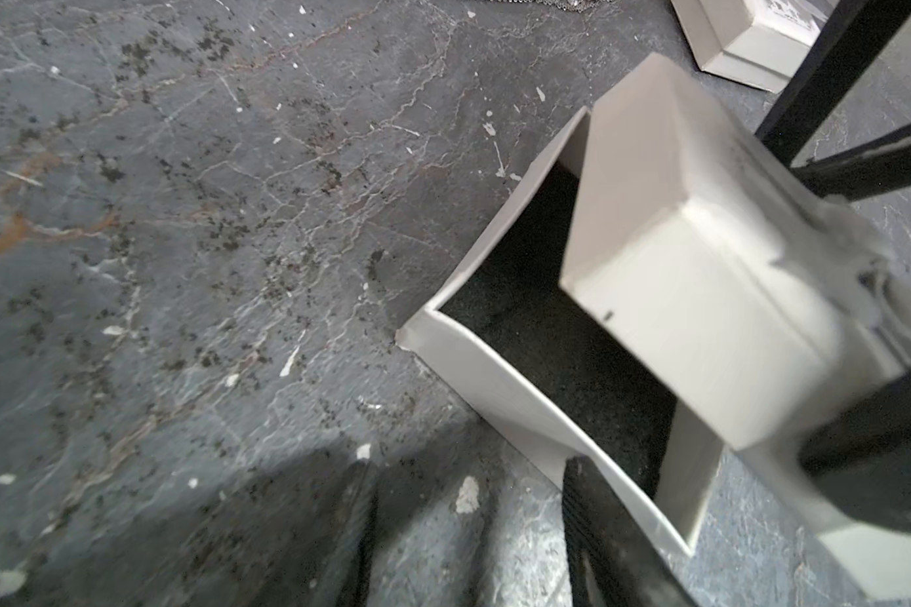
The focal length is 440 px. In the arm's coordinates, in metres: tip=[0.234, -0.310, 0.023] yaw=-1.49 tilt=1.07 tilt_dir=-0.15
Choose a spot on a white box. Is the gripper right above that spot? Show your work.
White box: pixel (717, 267)
Where the gripper would land: (450, 495)
Gap right in the picture: about 0.017 m
Gap up in the picture: about 0.025 m
Picture right, in the arm's axes = (cos(yaw), sin(yaw)) = (cos(-1.49), sin(-1.49)) = (0.081, -0.997)
Picture up, in the arm's axes = (-sin(yaw), cos(yaw)) = (0.997, 0.081)
Move = gap right * picture right + gap up * picture up = 0.017 * (0.081, -0.997) + 0.025 * (0.997, 0.081) = (0.026, -0.015) m
New position = tip + move = (0.234, -0.310) + (0.026, -0.015) = (0.260, -0.325) m
Length of the move = sqrt(0.026^2 + (-0.015)^2) = 0.030 m
Lined up (within 0.02 m)? 0.030 >= 0.02, so no
